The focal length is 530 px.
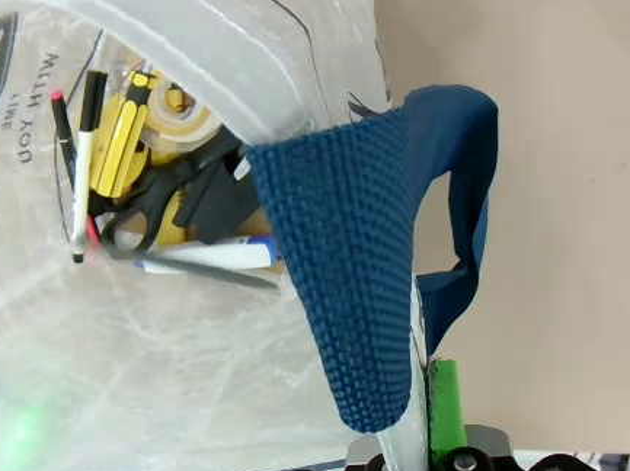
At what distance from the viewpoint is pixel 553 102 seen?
33.1 cm

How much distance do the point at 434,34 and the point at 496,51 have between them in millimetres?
44

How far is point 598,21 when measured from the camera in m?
0.307

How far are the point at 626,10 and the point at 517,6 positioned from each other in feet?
0.269

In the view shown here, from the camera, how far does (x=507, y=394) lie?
41.7 cm

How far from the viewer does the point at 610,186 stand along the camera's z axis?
0.346 meters

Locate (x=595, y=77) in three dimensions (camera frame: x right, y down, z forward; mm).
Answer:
(191, -114, 321)

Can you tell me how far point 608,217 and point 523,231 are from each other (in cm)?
7.0

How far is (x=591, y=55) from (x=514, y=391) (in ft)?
0.923

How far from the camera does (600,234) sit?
360mm

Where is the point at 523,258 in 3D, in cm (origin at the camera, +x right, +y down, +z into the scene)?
(15.5, 1.6, 37.3)

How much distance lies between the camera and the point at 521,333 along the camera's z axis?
0.396m

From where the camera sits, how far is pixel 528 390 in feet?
1.361

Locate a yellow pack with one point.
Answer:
(127, 135)

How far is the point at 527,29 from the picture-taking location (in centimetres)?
31.6
